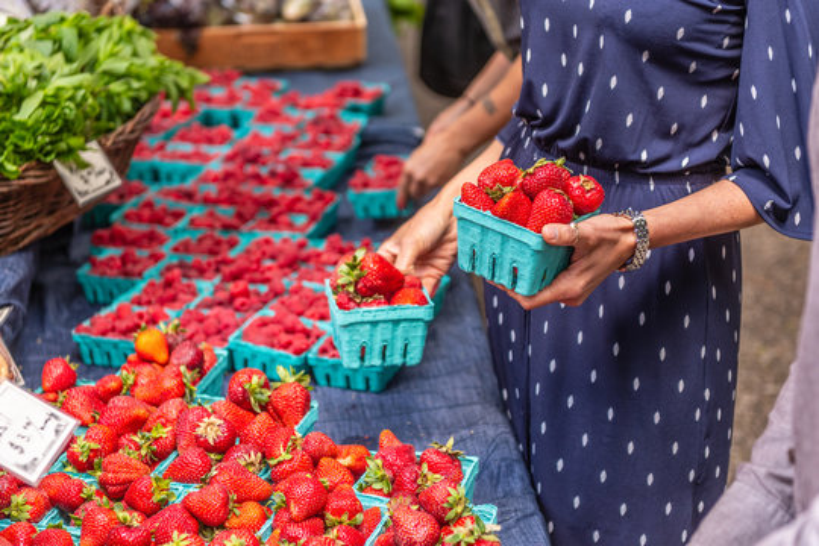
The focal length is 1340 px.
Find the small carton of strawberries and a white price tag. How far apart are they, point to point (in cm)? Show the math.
Small carton of strawberries: pixel (520, 222), depth ≈ 118.8 cm
White price tag: pixel (90, 176), depth ≈ 166.7 cm
Difference across the image ≈ 50.2 cm
Depth difference = 166.7 − 118.8 = 47.9 cm
Distance = √(difference across the image² + depth difference²) = √(50.2² + 47.9²) = 69.4 cm
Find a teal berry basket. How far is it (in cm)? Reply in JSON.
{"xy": [507, 251], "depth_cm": 119.2}
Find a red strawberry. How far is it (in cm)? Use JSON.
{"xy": [290, 396], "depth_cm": 130.9}
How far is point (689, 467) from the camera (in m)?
1.37
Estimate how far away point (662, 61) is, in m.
1.24
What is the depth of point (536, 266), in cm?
117.2
